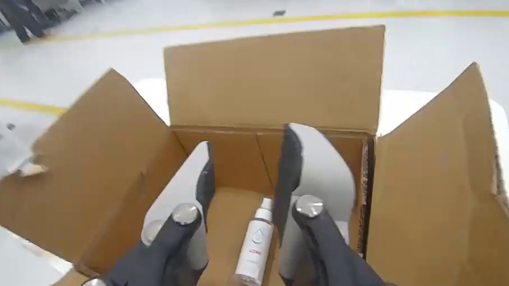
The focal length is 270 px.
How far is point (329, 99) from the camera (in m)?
0.322
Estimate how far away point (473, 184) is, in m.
0.170
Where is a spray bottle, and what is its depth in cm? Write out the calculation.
Pixel: (255, 243)
Endpoints: (247, 285), (266, 198)
Span in pixels = sqrt((266 - 247)^2 + (285 - 198)^2) = 89 px
True span ≈ 13.3 cm
Distance = focal length * true span / span in pixels = 270 * 13.3 / 89 = 40.3 cm
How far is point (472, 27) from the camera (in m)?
1.550
